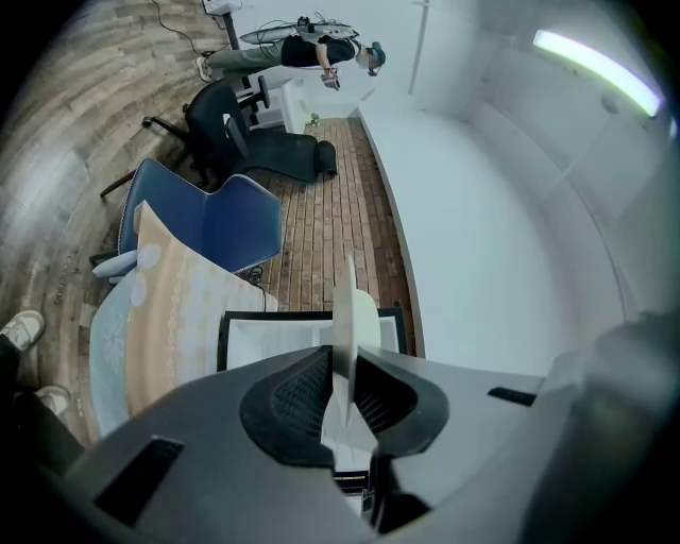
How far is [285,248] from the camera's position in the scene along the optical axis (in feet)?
3.012

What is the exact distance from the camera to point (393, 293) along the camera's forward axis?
0.803 m

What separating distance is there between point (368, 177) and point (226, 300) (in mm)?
1219

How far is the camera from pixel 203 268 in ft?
1.093

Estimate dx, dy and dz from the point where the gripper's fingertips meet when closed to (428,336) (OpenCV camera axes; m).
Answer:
(0.361, 0.225, 0.479)

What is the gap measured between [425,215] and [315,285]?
2.389 ft

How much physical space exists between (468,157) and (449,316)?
1.530 metres

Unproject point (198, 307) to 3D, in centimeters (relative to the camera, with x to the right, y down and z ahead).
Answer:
(-34.2, 9.2, 30.6)

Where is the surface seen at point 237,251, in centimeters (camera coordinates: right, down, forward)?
(-43.3, -7.8, 60.8)

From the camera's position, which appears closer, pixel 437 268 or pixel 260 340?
pixel 260 340

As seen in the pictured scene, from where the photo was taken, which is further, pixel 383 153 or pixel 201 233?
pixel 383 153

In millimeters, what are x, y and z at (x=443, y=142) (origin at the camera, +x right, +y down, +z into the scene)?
(1022, -1253, 1166)

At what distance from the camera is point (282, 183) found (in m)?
1.146

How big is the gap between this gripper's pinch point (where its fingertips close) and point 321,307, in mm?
696

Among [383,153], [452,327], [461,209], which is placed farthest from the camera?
[383,153]

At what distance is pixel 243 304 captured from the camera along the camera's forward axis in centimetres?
50.0

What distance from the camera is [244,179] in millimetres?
603

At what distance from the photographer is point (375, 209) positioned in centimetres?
101.4

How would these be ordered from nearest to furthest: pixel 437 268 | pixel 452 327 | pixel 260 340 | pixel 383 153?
pixel 260 340 → pixel 452 327 → pixel 437 268 → pixel 383 153

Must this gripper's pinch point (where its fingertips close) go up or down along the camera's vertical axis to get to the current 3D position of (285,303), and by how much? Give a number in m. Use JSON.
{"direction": "down", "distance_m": 0.122}

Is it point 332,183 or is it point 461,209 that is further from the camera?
point 332,183

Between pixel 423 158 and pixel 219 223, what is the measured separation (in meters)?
1.441

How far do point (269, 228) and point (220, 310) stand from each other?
0.417 metres

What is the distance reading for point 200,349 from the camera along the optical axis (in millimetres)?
289

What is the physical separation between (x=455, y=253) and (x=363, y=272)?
19.55 inches

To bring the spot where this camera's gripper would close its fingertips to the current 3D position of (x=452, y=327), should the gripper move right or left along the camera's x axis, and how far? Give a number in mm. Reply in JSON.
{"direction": "right", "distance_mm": 482}

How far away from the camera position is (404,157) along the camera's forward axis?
3.390ft
